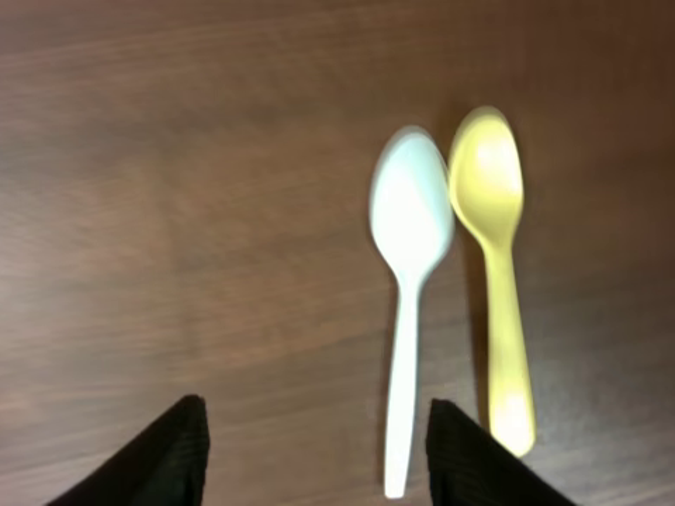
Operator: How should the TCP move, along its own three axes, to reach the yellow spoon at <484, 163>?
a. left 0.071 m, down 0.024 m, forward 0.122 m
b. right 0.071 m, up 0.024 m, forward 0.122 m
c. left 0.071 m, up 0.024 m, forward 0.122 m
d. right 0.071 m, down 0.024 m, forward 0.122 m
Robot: b
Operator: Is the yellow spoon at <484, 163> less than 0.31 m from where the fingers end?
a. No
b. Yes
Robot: b
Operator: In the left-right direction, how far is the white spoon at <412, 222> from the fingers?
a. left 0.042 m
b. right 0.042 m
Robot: b
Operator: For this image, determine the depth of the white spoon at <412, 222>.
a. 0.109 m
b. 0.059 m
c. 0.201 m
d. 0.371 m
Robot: c
